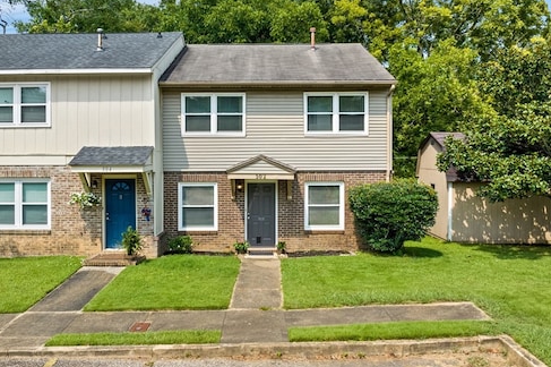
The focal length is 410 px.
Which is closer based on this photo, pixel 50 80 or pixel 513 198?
pixel 50 80

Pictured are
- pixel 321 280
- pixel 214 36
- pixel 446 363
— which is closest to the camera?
pixel 446 363

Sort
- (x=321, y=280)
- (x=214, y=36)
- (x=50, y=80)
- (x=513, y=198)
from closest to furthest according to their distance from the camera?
(x=321, y=280) → (x=50, y=80) → (x=513, y=198) → (x=214, y=36)

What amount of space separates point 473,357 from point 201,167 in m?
9.07

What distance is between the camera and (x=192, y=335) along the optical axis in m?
6.71

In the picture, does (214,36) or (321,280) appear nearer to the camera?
(321,280)

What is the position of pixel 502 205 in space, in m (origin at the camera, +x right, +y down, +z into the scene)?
(8.22, 0.79, 15.06)

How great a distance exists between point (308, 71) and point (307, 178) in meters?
3.57

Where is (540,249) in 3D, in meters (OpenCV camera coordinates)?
(8.93, 2.22, 14.15)

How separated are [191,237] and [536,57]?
1325cm

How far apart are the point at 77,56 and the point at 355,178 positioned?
9780 millimetres

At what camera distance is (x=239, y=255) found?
41.7 ft

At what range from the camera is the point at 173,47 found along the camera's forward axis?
14.3m

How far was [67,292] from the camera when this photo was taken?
9.10 metres

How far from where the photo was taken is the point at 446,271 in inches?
425

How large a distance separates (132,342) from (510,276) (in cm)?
904

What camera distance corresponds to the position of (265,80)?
41.7ft

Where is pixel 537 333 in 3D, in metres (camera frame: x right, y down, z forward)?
(4.22, 2.41, 6.78)

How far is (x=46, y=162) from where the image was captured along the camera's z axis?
39.0ft

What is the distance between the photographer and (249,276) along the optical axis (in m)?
10.3

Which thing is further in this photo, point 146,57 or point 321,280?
point 146,57

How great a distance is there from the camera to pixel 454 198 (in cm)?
1511

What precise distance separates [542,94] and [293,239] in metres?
9.96
